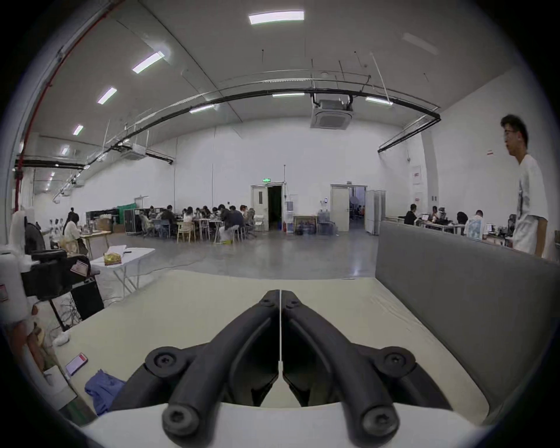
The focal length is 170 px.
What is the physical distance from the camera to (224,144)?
7.236 m

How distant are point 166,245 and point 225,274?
3326mm

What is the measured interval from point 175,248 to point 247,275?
295.7cm

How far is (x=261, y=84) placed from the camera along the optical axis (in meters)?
4.271

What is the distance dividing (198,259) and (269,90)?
4125mm

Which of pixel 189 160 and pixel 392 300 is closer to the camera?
pixel 392 300

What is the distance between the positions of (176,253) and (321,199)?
5987 millimetres

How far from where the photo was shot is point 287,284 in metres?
1.280

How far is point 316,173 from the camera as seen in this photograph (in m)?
7.087

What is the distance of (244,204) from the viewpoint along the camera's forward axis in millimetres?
7477

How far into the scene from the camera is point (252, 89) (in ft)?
14.721

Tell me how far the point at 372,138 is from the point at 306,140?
3335 millimetres

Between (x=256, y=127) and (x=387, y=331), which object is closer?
(x=387, y=331)

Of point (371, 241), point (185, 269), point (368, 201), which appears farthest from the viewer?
point (368, 201)

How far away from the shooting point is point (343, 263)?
3162 mm

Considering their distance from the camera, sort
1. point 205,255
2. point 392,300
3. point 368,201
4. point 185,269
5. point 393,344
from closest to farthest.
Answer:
point 393,344
point 392,300
point 185,269
point 205,255
point 368,201

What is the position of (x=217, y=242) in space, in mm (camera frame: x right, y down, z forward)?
(-2025, 591, 5121)

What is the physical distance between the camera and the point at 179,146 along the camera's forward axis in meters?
7.406

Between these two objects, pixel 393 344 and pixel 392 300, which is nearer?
pixel 393 344

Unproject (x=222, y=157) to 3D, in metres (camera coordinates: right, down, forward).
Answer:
(-2.796, -3.250, 7.309)

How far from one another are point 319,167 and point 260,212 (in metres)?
3.359

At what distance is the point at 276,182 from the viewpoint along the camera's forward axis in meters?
7.271

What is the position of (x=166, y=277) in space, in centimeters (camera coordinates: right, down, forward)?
(-105.4, 49.9, 126.8)
